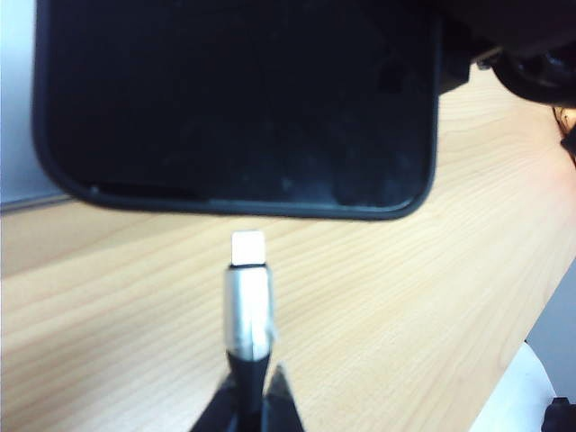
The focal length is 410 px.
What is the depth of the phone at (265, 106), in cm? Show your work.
True span ≈ 7.7 cm
Endpoints: (33, 101), (437, 111)
Span in pixels = √((437 - 33)² + (111 - 101)²) = 404 px
Distance from the camera = focal length × true span / span in pixels = 410 × 7.7 / 404 = 7.8 cm
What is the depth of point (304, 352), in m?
0.20
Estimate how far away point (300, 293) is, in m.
0.21
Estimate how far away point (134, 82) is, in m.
0.07
